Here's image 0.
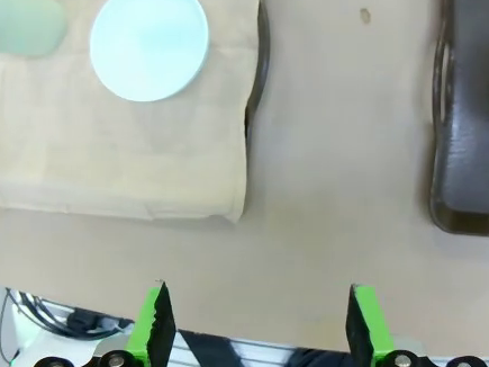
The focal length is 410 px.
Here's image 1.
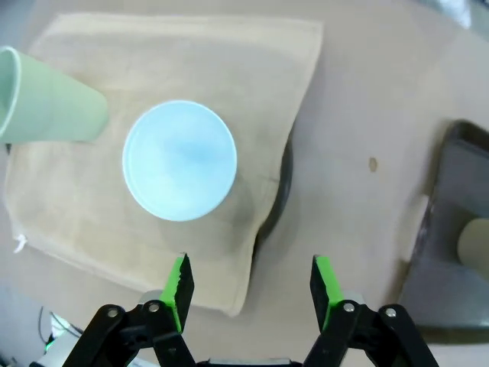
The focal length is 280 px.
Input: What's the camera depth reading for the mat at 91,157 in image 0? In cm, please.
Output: 41.6 cm
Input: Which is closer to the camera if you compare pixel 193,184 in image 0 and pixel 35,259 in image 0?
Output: pixel 193,184 in image 0
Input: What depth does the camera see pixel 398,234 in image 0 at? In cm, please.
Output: 39.6 cm
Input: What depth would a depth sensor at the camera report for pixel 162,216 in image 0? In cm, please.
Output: 42.9 cm
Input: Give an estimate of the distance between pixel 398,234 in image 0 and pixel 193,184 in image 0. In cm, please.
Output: 21.3 cm
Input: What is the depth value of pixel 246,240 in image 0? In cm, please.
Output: 42.1 cm
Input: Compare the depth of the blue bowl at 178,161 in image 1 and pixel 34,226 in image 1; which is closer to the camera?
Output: the blue bowl at 178,161 in image 1
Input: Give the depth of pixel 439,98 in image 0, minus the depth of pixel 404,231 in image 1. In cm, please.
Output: 7.8 cm
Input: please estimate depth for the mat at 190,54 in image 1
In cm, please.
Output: 28.7 cm
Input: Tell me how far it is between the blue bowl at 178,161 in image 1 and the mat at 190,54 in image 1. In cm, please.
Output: 13.1 cm
